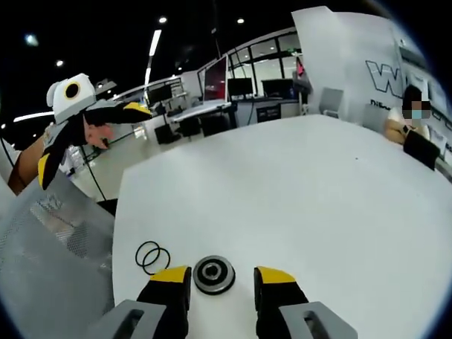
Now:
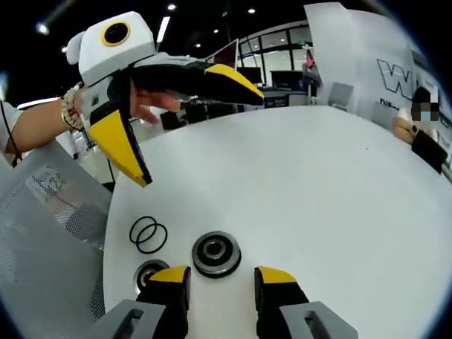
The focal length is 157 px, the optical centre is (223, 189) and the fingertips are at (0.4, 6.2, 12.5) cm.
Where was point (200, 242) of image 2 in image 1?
[199, 265]
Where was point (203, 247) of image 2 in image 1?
[202, 270]
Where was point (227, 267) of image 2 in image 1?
[223, 285]
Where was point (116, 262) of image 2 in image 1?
[125, 282]
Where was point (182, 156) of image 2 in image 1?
[178, 178]
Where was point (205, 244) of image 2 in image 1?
[204, 267]
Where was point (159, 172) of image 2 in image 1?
[157, 193]
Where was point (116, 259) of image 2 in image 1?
[124, 280]
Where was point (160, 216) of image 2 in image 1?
[162, 240]
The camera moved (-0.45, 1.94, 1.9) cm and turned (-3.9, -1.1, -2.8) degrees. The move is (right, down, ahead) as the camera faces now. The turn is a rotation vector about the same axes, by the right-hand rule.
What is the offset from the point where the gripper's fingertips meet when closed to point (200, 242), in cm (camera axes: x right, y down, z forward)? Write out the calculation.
Same point in image 1: (199, 265)
Lens distortion: small
With the camera's turn undone = (199, 265) rotated by (3.9, 1.1, 2.8) degrees = (199, 251)
Disparity in y = 251 − 242 = 9 px, too small to triangulate
Estimated depth ≈ 13.6 cm
Right of the camera ≈ -2.1 cm
Down from the camera ≈ 4.8 cm
Offset = (right, down, depth) − fingertips = (-2.1, 4.8, 13.6) − (0.4, 6.2, 12.5) = (-2.5, -1.4, 1.1) cm
If I closed now, would that point be between the fingertips? maybe
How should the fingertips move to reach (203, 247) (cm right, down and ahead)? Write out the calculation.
Same point in image 1: (202, 270)
Lens distortion: small
With the camera's turn undone = (202, 270) rotated by (3.9, 1.1, 2.8) degrees = (202, 256)
Disparity in y = 256 − 247 = 9 px, too small to triangulate
Estimated depth ≈ 13.1 cm
Right of the camera ≈ -1.8 cm
Down from the camera ≈ 5.1 cm
Offset = (right, down, depth) − fingertips = (-1.8, 5.1, 13.1) − (0.4, 6.2, 12.5) = (-2.2, -1.1, 0.6) cm
If I closed now, would that point be between the fingertips? maybe
